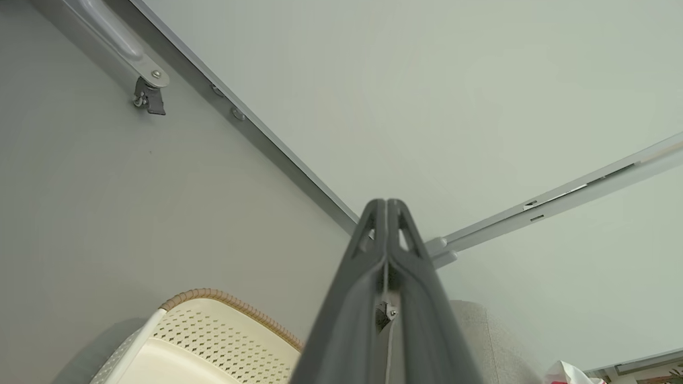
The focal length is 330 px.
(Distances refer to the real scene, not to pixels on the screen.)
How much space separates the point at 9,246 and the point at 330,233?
2.024 ft

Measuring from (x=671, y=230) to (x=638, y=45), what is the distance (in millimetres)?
547

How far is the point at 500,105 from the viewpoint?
654mm

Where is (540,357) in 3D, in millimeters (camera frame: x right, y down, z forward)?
(789, 663, 1224)

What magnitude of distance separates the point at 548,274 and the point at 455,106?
63.9 cm

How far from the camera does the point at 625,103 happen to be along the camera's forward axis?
0.608 m

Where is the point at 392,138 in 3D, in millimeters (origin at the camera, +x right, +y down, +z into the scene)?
(117, -121, 739)

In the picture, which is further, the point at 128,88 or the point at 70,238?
the point at 128,88

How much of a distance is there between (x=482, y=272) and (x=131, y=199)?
901mm

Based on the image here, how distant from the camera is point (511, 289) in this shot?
3.274ft

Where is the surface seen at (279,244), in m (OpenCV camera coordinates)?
(-0.136, 0.116, 0.752)

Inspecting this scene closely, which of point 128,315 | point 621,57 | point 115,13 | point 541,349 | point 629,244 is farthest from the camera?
point 541,349

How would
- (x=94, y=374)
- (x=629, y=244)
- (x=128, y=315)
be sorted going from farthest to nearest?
1. (x=629, y=244)
2. (x=128, y=315)
3. (x=94, y=374)

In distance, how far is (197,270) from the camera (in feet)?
1.921

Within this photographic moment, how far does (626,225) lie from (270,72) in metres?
0.955

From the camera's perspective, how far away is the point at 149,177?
594 millimetres

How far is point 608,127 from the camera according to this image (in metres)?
0.645

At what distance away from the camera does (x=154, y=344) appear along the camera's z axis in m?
0.464

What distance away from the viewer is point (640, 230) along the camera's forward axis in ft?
2.578

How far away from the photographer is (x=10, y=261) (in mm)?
413

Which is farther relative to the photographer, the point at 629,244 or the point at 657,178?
the point at 629,244

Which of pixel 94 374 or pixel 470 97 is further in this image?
pixel 470 97

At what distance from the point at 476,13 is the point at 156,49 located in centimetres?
65.0
